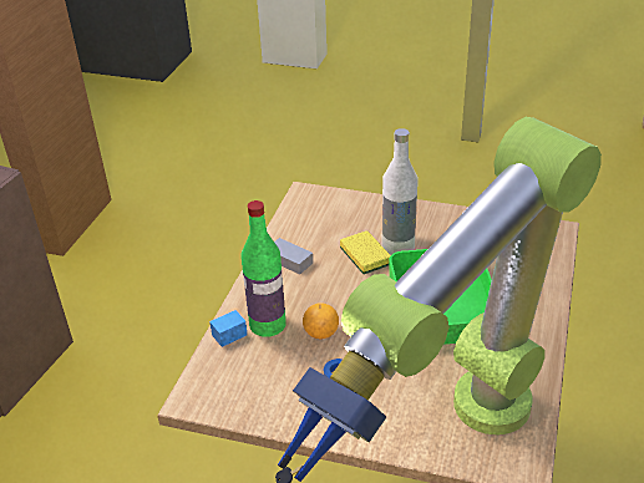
the bottle @ <399, 198> camera depth: 1.8 m
the point at <334, 311> depth: 1.7 m
the sponge @ <365, 252> depth value: 1.9 m
depth at the point at <467, 303>: 1.8 m
the block @ <294, 257> depth: 1.9 m
depth order the point at <310, 263> vs the point at <151, 393> - farther: The point at <151, 393>
range to the point at <473, 308>: 1.8 m
the point at <567, 187> depth (from camera): 1.2 m
